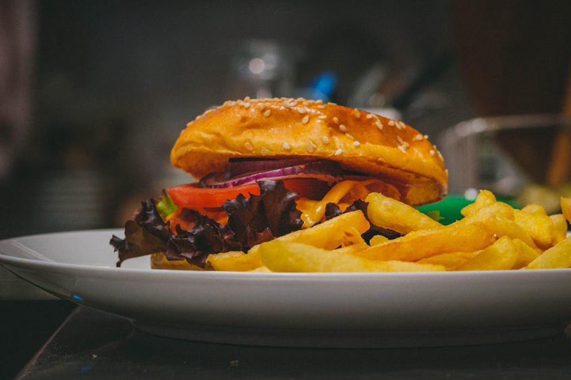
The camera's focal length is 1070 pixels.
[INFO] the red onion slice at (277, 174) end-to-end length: 6.1 centimeters
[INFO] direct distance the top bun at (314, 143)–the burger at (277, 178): 2.4 centimeters
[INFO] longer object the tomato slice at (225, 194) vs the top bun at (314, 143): The top bun
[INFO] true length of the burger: 14.3 centimeters
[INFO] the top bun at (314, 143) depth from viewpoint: 44.7 centimeters
